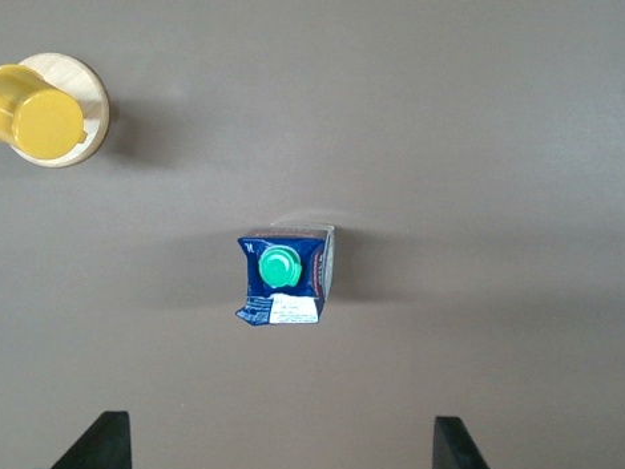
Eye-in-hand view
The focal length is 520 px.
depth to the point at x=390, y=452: 24.6 in
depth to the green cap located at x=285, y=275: 16.1 in
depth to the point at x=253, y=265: 16.6 in
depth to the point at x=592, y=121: 22.7 in
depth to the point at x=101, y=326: 25.1 in
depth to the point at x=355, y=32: 23.1 in
